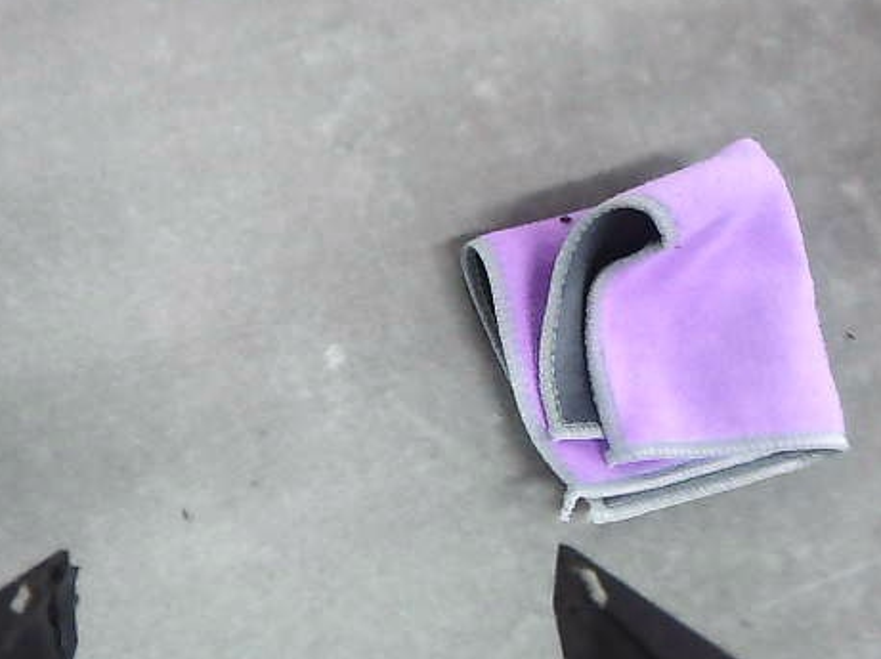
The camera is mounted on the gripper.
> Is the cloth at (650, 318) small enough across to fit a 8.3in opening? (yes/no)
yes
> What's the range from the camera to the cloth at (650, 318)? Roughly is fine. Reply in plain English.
The depth of the cloth at (650, 318) is 35cm.
